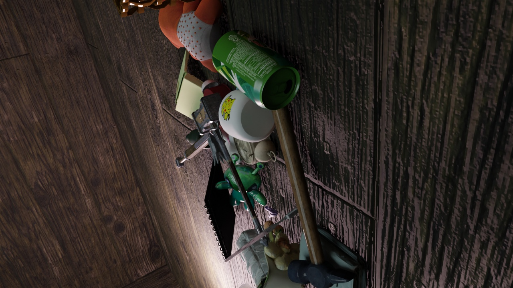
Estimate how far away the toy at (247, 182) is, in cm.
85.9
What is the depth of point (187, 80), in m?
0.931
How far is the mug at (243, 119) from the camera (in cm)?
66.1
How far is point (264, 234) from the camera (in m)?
0.690
